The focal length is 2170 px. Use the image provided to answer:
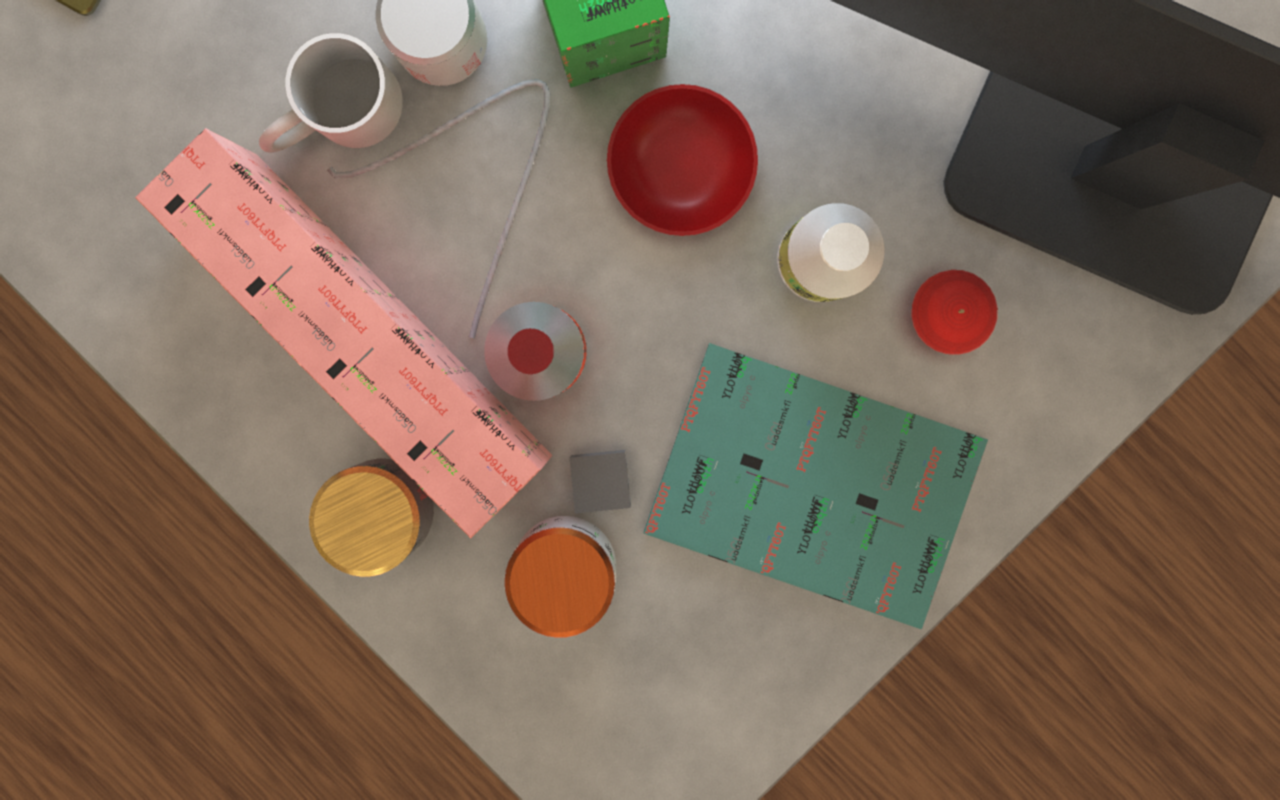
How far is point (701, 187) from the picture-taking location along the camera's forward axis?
155.1cm

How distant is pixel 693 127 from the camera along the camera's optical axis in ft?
5.087

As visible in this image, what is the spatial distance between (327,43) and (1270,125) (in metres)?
0.618

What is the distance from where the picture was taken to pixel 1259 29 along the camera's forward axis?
1553mm

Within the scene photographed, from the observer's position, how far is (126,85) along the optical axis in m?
1.554

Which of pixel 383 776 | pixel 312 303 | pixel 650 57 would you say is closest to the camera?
pixel 312 303

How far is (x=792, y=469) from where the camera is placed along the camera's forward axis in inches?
60.82

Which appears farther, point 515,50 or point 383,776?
point 383,776

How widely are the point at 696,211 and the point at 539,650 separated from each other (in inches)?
13.15

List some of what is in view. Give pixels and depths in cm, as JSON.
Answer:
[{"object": "mug", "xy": [337, 95], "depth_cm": 155.0}]

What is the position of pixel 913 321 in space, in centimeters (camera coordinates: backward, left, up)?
(-152.9, -19.2, 5.5)

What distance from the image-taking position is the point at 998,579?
92.11 inches

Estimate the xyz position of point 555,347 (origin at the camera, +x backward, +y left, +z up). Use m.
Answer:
(-1.429, 0.056, 0.034)

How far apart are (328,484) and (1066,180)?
561 millimetres

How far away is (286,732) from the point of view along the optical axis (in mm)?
2343

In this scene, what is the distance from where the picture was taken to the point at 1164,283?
1.547m

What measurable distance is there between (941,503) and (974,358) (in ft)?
0.352

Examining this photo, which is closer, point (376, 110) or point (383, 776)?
point (376, 110)
